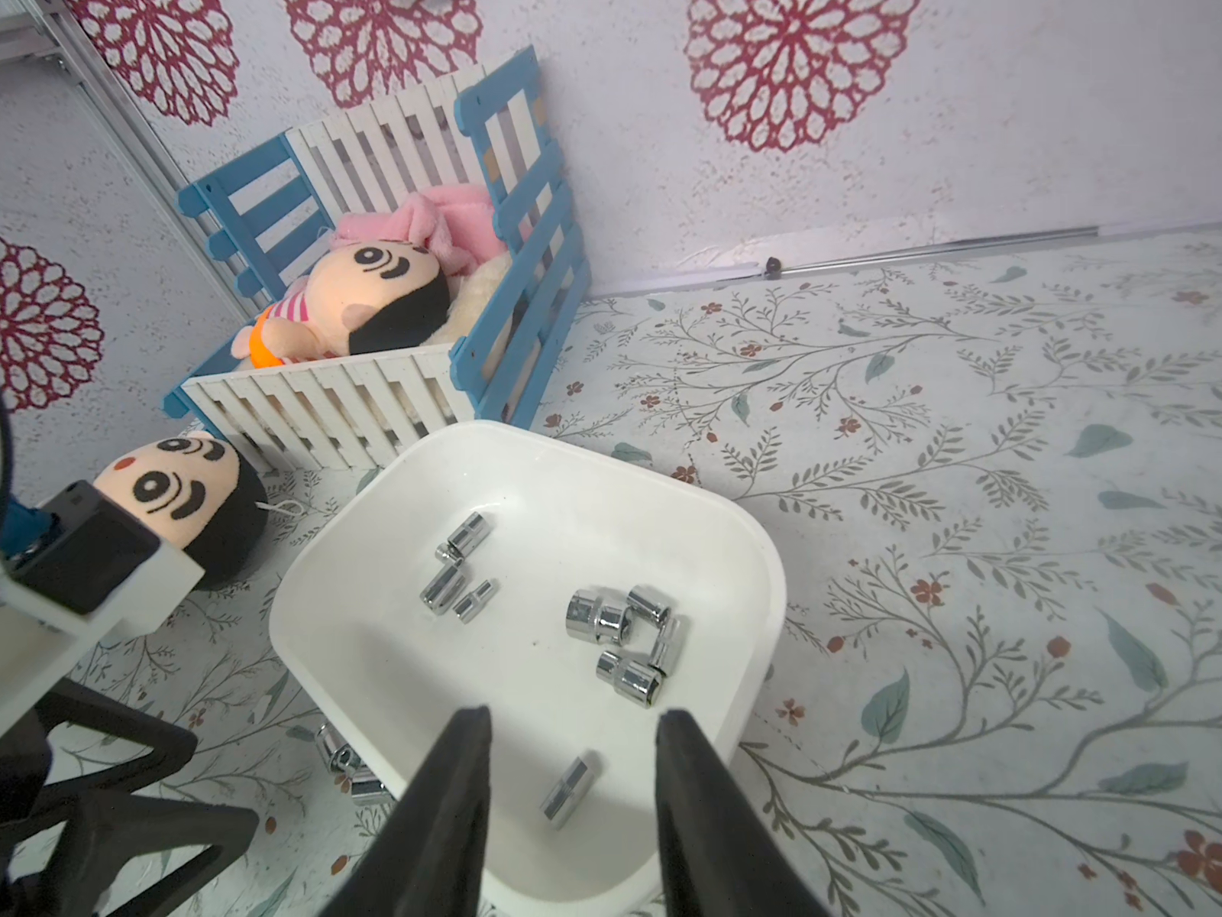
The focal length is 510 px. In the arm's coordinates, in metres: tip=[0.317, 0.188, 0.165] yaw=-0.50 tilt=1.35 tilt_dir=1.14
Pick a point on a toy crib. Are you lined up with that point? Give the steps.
Toy crib: at (344, 412)
Where the gripper would land if it went straight down: (657, 875)
Offset right in the image ≈ -0.221 m
Offset up in the image ≈ 0.295 m
Image right, in the arm's axes = (cos(yaw), sin(yaw)) = (cos(-0.50), sin(-0.50)) = (0.878, -0.479)
Image up, in the arm's axes = (-sin(yaw), cos(yaw)) = (0.479, 0.878)
Move = offset right × image right + offset up × image up = -0.221 × (0.878, -0.479) + 0.295 × (0.479, 0.878) = (-0.053, 0.365) m
Target = tip + move = (0.317, 0.188) + (-0.053, 0.365) = (0.264, 0.553) m
Length of the move = √((-0.053)² + 0.365²) = 0.369 m
Lined up (within 0.02 m)? 0.369 ≥ 0.02, so no
